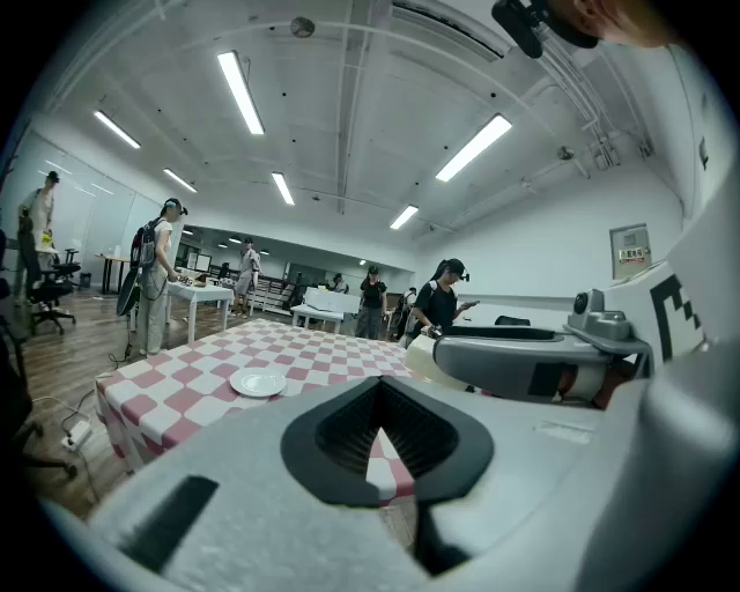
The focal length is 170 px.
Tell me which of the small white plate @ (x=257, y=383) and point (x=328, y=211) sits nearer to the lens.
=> small white plate @ (x=257, y=383)
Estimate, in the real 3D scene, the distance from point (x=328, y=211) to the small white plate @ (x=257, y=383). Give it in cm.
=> 499.0
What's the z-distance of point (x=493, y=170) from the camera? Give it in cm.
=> 207.7
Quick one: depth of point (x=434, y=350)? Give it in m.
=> 0.128
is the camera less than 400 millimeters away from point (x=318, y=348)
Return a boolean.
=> false
